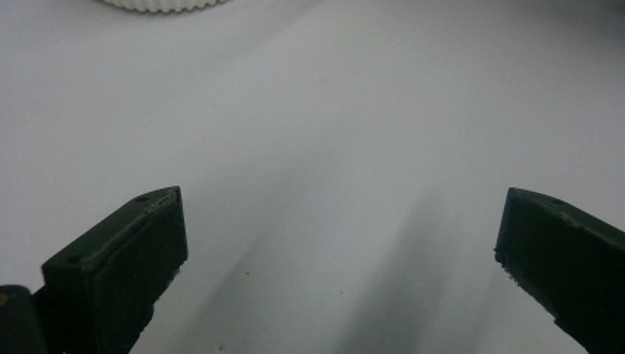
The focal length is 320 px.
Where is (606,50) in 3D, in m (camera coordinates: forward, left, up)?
(0.222, -0.205, 0.088)

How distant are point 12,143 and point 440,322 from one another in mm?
194

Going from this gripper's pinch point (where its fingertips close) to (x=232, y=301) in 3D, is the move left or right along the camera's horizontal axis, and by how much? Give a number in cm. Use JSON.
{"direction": "left", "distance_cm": 3.8}

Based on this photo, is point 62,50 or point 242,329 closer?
point 242,329

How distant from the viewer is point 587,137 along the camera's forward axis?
175 mm

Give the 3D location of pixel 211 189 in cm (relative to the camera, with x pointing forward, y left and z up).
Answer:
(13.8, 4.4, -0.5)

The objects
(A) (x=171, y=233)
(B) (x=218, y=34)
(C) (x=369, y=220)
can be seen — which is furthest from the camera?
(B) (x=218, y=34)

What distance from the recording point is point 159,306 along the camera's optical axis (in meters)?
0.11

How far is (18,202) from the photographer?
0.13 metres

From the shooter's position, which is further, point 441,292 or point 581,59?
point 581,59

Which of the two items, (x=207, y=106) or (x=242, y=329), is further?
(x=207, y=106)

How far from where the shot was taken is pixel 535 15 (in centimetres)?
24.1

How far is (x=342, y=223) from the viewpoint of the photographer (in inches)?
5.30

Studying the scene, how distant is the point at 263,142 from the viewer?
0.506 feet

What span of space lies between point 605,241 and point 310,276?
87mm

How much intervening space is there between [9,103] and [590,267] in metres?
0.23

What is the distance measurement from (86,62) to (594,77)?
30.6 centimetres

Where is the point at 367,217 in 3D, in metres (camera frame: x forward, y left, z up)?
(0.137, -0.024, -0.017)

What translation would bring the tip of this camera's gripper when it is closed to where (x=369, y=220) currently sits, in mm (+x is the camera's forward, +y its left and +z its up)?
(23, -15, -11)

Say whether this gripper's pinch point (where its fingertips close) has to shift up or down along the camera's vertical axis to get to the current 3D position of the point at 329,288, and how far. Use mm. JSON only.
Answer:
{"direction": "down", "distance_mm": 34}

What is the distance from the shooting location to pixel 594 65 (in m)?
0.21

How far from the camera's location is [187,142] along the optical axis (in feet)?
0.49

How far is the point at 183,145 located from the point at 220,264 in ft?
0.20

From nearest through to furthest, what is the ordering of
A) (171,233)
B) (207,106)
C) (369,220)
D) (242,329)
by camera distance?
(171,233)
(242,329)
(369,220)
(207,106)

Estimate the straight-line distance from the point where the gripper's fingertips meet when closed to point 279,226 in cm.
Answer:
3.2

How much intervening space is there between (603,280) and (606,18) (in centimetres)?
28.9

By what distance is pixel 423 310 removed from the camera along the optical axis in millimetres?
118
